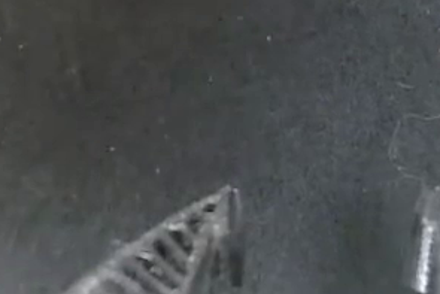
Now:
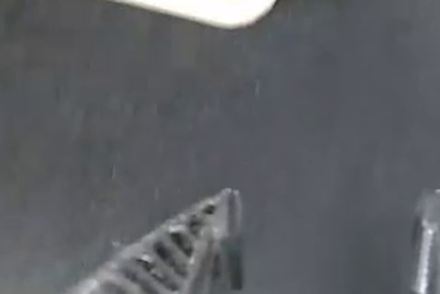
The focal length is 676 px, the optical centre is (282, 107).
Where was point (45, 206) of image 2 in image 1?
[41, 179]
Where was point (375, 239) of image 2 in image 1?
[397, 213]
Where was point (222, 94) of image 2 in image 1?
[231, 56]
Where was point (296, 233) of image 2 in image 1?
[312, 207]
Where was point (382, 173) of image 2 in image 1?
[405, 141]
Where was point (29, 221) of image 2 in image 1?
[24, 195]
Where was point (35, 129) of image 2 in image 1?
[28, 95]
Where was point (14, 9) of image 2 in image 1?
out of view
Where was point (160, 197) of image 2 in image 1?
[165, 169]
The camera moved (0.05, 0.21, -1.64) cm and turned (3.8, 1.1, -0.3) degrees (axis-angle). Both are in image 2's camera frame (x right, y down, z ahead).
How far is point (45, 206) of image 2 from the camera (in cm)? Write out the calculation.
Same point in image 1: (41, 179)
Lens distortion: small
With the camera's turn undone = (41, 179) rotated by (-3.8, -1.1, 0.3) degrees = (23, 224)
Disparity in x = 23 - 45 = -22 px
Pixels from centre = 23 - 282 = -259 px
Depth = (focal length * move right - pixels from centre * move ahead) / disparity = (676 * 0.05 - (-259) * (-1.64)) / (-22) = (33.8 - 424.76) / (-22) = -390.96 / (-22) = 17.8 cm
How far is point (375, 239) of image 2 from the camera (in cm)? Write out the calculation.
Same point in image 1: (397, 213)
Lens distortion: small
With the camera's turn undone = (397, 213) rotated by (-3.8, -1.1, 0.3) degrees = (384, 260)
Disparity in y = 260 - 239 = 21 px
Pixels from centre = 260 - 107 = 153 px
Depth = (focal length * move down - pixels from centre * move ahead) / disparity = (676 * 0.21 - 153 * (-1.64)) / 21 = (141.96 - (-250.92)) / 21 = 392.88 / 21 = 18.7 cm
